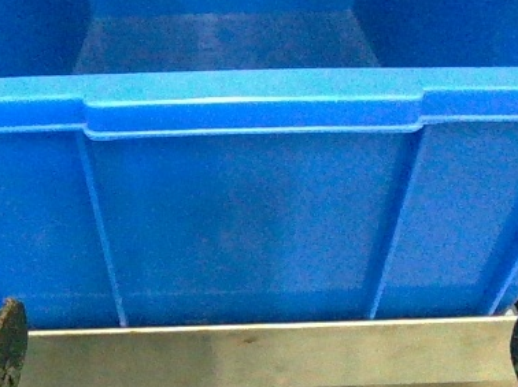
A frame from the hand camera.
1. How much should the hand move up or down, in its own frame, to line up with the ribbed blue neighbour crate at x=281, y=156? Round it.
down by 2 cm
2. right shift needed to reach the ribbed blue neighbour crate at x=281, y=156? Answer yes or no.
yes
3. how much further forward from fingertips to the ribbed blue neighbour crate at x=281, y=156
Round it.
12 cm
